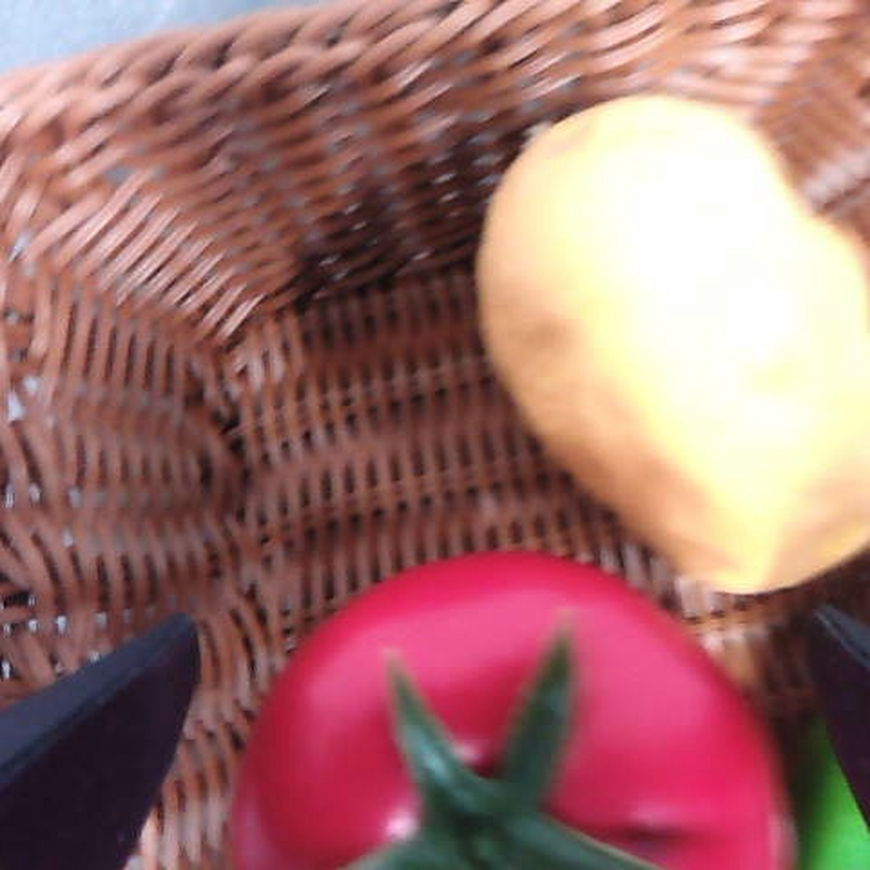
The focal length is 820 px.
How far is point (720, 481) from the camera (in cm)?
13.4
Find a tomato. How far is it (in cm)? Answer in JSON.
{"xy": [504, 725], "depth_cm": 11.4}
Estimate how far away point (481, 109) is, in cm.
16.2
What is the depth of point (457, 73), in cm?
15.6
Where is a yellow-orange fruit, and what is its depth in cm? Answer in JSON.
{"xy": [695, 327], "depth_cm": 13.3}
